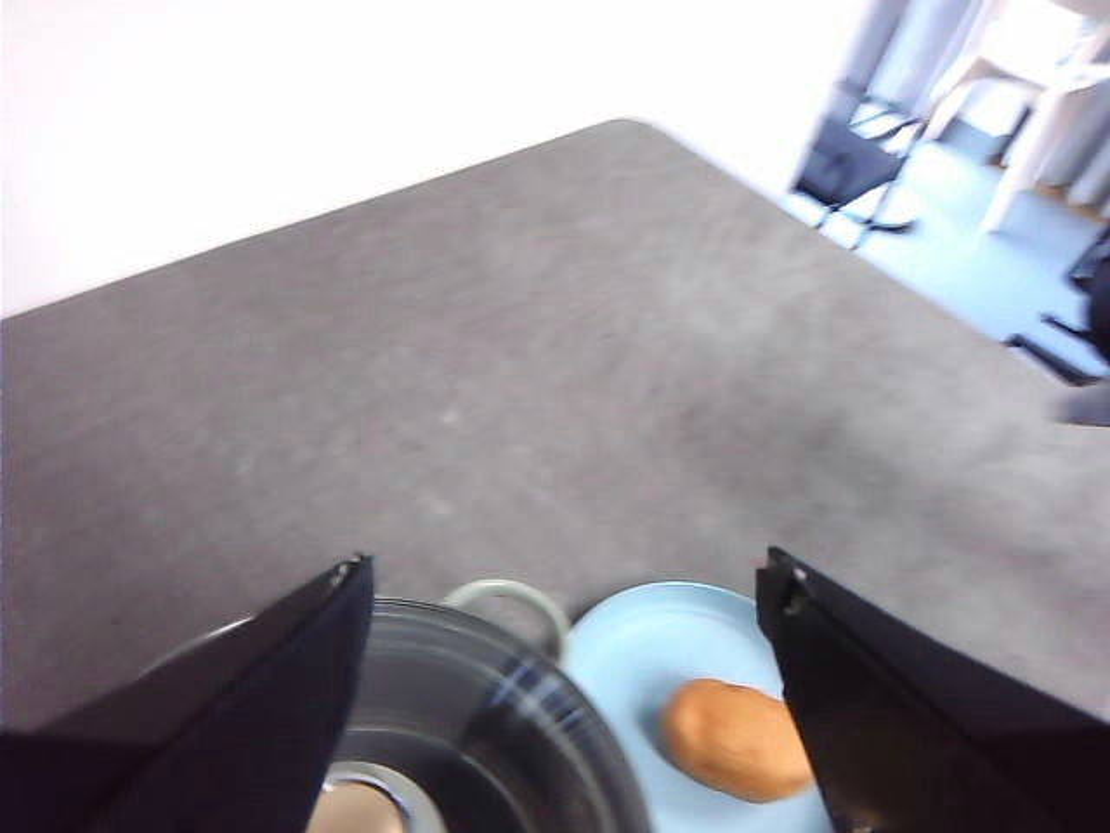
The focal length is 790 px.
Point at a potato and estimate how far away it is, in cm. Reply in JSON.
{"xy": [737, 738], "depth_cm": 44.3}
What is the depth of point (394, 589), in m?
0.532
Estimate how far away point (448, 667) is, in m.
0.378
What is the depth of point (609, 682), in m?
0.510
